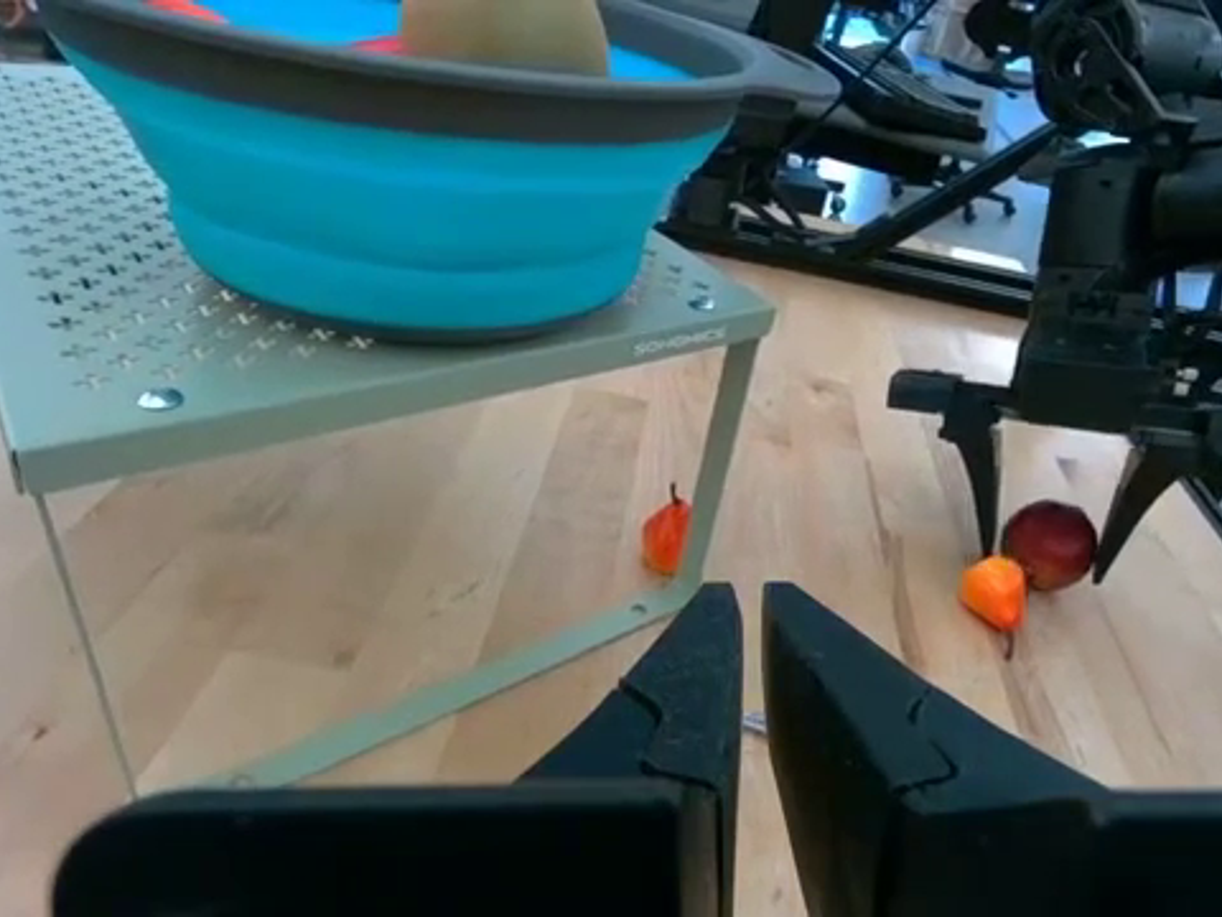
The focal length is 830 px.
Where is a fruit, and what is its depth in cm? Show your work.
Position in the image: (1050, 536)
Endpoints: (1024, 510), (1081, 578)
Apparent size = √((1081 − 1024)² + (578 − 510)²) = 89 px
Actual size ≈ 4.4 cm
Depth = focal length × actual size / apparent size = 830 × 4.4 / 89 = 41.0 cm
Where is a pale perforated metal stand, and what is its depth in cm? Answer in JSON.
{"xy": [156, 373], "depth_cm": 20.2}
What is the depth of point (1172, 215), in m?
0.35
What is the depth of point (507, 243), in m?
0.20
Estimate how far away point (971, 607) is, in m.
0.41
